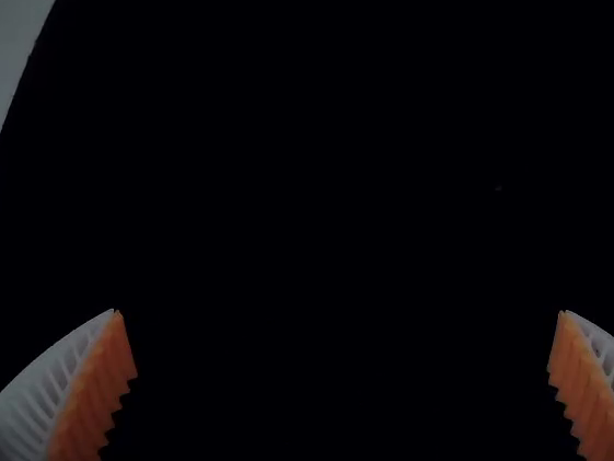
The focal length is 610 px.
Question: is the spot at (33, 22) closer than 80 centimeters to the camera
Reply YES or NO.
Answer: YES

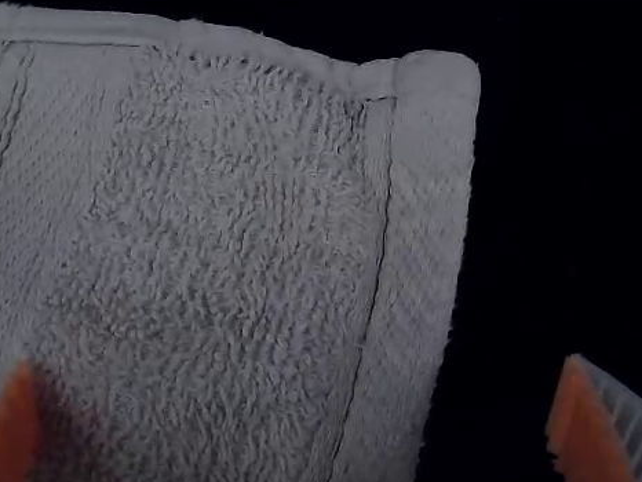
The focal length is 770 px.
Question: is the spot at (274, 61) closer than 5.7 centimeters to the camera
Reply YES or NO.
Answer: NO

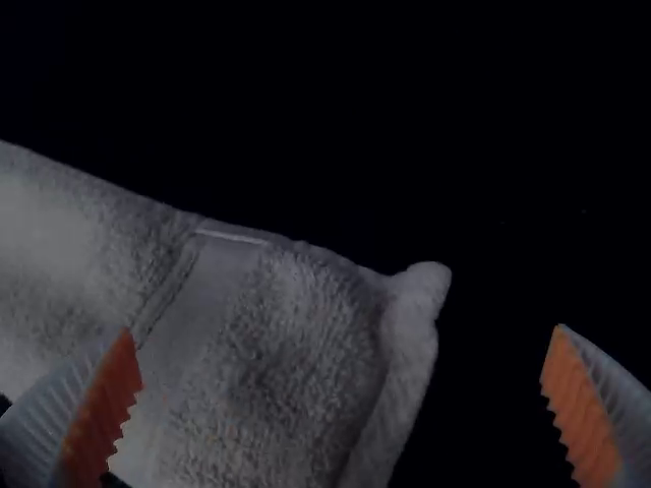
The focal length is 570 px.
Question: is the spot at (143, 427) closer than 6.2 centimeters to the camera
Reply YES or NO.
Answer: NO

